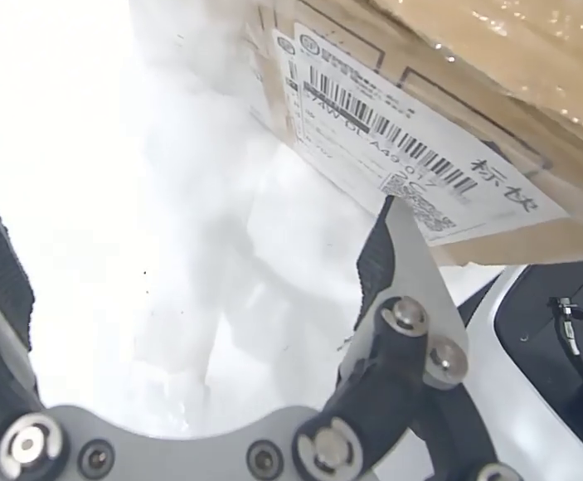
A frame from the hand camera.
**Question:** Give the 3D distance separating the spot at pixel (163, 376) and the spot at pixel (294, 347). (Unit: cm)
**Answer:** They're about 7.9 cm apart.

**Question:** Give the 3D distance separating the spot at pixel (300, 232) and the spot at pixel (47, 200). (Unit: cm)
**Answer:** They're about 17.4 cm apart.

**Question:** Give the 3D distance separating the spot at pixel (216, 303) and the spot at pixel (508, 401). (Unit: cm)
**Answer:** They're about 41.8 cm apart.

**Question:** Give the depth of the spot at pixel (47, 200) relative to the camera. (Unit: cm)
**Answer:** Around 24.7 cm.

